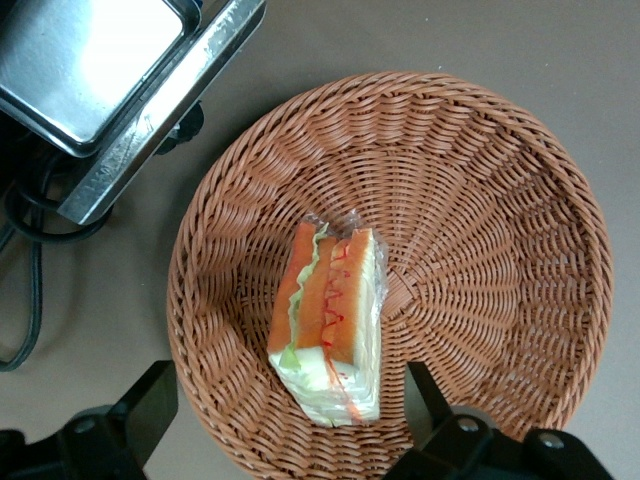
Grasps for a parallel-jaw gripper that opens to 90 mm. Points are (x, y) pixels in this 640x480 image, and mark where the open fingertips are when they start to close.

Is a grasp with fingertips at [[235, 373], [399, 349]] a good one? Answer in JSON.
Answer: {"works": true}

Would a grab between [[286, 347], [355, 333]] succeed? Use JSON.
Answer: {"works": false, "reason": "too_narrow"}

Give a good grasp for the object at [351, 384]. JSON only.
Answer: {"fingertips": [[246, 336], [379, 344]]}

